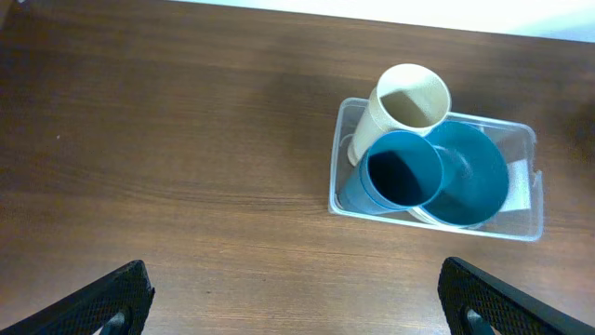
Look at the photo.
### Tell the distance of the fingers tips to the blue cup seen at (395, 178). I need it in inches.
14.8 inches.

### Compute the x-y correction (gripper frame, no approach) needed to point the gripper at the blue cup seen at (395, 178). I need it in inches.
5.6 inches right / 5.4 inches down.

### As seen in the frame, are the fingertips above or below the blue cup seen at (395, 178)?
Below.

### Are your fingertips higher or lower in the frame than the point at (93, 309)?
Higher.

